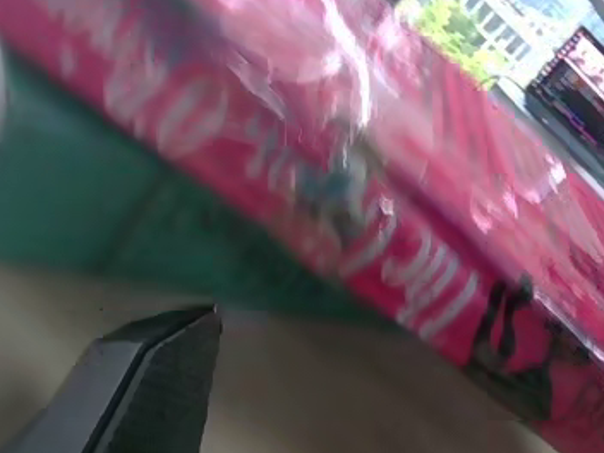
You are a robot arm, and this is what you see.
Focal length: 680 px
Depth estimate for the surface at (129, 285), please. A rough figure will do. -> I'd estimate 14 centimeters.
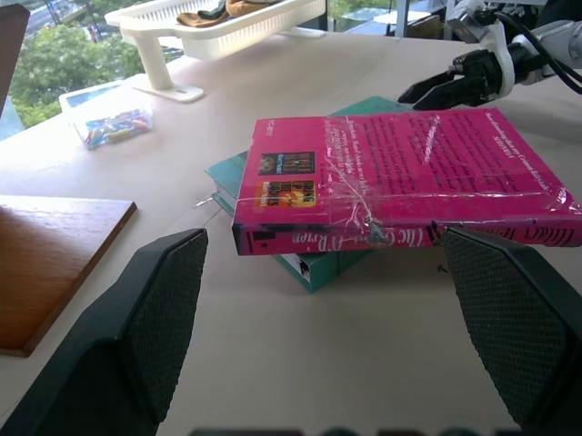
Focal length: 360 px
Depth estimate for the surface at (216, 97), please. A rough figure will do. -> I'd estimate 54 centimeters.
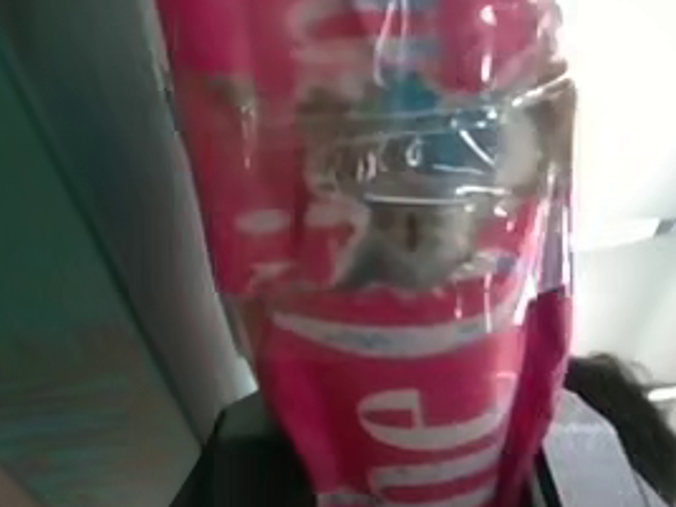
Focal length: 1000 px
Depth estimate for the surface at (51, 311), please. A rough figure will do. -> I'd estimate 11 centimeters.
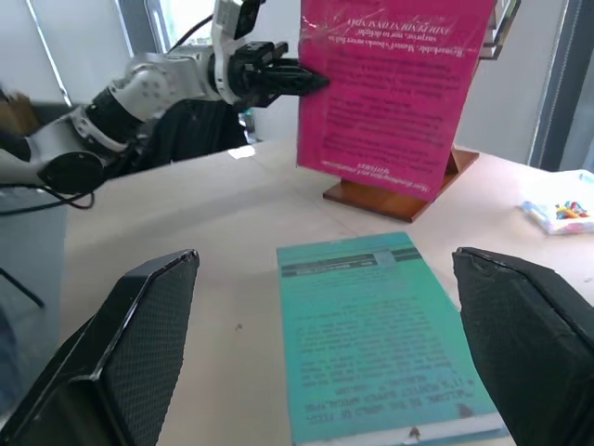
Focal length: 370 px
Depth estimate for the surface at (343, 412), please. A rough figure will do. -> I'd estimate 27 centimeters.
